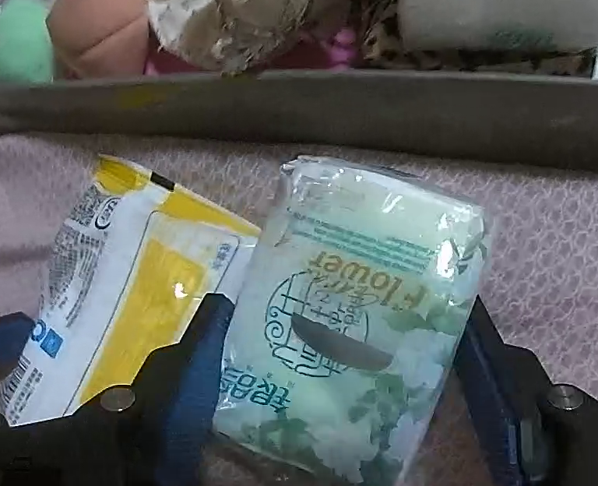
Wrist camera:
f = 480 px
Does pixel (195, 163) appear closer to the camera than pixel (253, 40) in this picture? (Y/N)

N

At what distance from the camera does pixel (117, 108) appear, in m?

0.147 metres

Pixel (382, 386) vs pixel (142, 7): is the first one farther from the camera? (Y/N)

N

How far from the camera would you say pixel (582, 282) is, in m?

0.110 metres

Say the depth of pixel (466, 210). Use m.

0.104 metres

